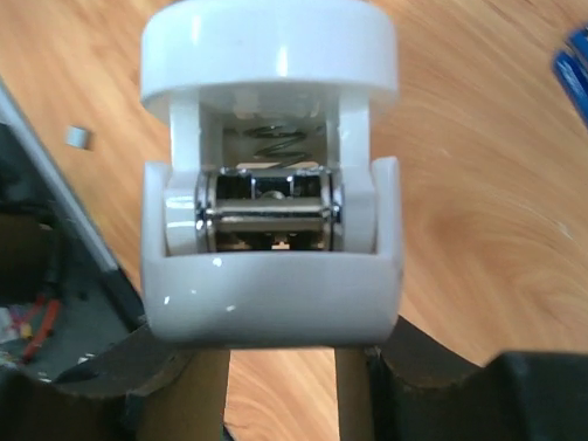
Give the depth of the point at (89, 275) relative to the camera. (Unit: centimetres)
About 31.4 cm.

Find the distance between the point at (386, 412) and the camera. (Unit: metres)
I'd say 0.064 m.

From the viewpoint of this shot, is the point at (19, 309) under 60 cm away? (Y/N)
Y

